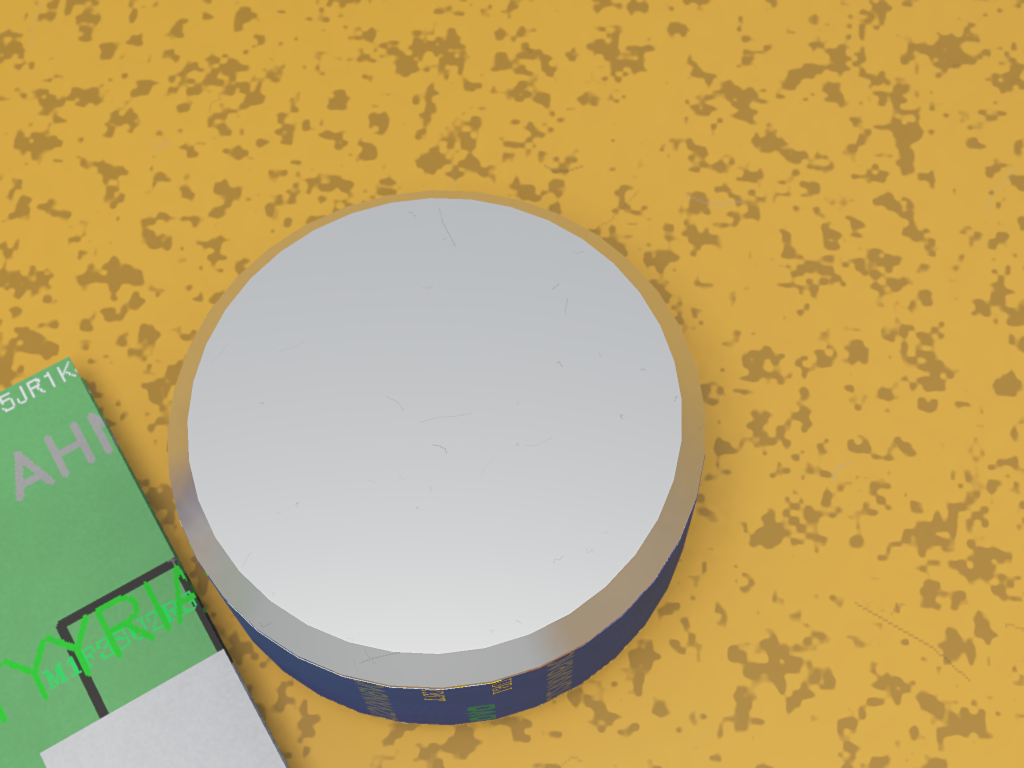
In this image, the depth of the can at <439, 454> is roughly 23.3 centimetres.
A straight line from the can at <439, 454> to the point at <225, 425> would be 3.4 centimetres long.
The point at <411, 700> has a depth from the camera of 23.0 centimetres.
